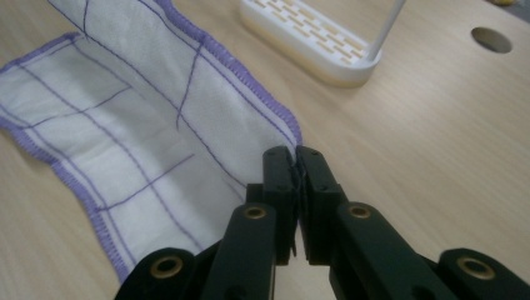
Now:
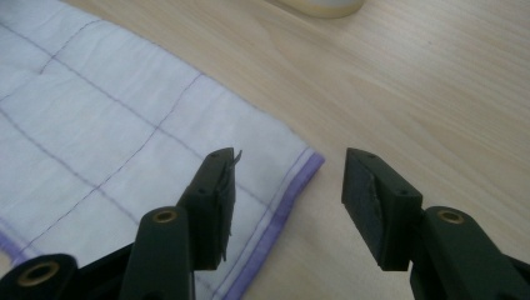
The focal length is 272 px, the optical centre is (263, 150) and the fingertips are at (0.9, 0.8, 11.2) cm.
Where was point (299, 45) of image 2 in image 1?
[313, 105]
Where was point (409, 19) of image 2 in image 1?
[401, 99]
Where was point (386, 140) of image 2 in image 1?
[369, 192]
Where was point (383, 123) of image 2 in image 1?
[368, 178]
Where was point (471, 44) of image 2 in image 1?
[445, 127]
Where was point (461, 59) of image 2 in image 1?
[436, 138]
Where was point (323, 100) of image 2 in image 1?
[325, 152]
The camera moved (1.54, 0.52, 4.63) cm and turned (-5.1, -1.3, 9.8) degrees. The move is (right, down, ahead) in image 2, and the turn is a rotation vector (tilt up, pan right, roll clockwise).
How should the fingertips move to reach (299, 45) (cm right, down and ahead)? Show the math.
In image 1: (313, 105)
Lens distortion: small
Without the rotation = (313, 105) rotated by (5.1, 1.3, -9.8) degrees = (310, 71)
Shift in y = 71 - 45 = 26 px
Pixels from centre = 71 - 150 = -79 px
Depth = (focal length * move down - pixels from centre * move ahead) / shift = (272 * 0.52 - (-79) * 4.63) / 26 = (141.44 - (-365.77)) / 26 = 507.21 / 26 = 19.5 cm
Right of the camera = (x - centre x) * depth / focal length = (299 - 263) * 19.5 / 272 = 2.6 cm
Down from the camera = (y - centre y) * depth / focal length = (45 - 150) * 19.5 / 272 = -7.5 cm
Offset = (right, down, depth) - fingertips = (2.6, -7.5, 19.5) - (0.9, 0.8, 11.2) = (1.7, -8.3, 8.3) cm
Is that point where the fingertips would close? no
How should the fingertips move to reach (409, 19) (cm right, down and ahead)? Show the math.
In image 1: (401, 99)
Lens distortion: small
Without the rotation = (401, 99) rotated by (5.1, 1.3, -9.8) degrees = (399, 48)
Shift in y = 48 - 19 = 29 px
Pixels from centre = 48 - 150 = -102 px
Depth = (focal length * move down - pixels from centre * move ahead) / shift = (272 * 0.52 - (-102) * 4.63) / 29 = (141.44 - (-472.26)) / 29 = 613.7 / 29 = 21.2 cm
Right of the camera ~ 11.5 cm
Down from the camera ~ -10.3 cm
Offset = (right, down, depth) - fingertips = (11.5, -10.3, 21.2) - (0.9, 0.8, 11.2) = (10.6, -11.1, 10.0) cm
Is that point where the fingertips would close? no
